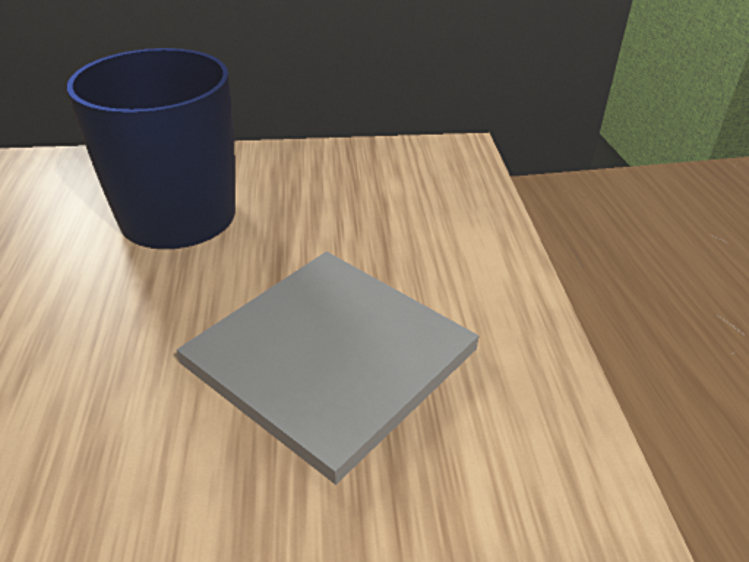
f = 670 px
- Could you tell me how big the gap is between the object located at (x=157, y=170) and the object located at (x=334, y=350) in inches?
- about 3 inches
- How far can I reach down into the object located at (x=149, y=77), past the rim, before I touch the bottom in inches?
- about 3 inches
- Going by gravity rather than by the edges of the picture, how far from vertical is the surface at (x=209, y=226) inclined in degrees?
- about 7 deg
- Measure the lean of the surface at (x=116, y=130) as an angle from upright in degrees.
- about 1 deg
